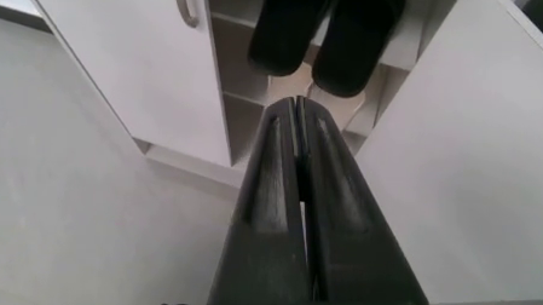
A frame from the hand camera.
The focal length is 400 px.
Operator: which is nearer, the surface at x=3, y=90 or the surface at x=377, y=46
Robot: The surface at x=377, y=46.
Operator: From the camera's point of view, is the surface at x=80, y=99 or the surface at x=350, y=82 farther away?
Robot: The surface at x=80, y=99.
Operator: By what amount is the surface at x=67, y=96 deeper than the surface at x=347, y=86? Answer in millimetres.
Robot: Approx. 642 mm.
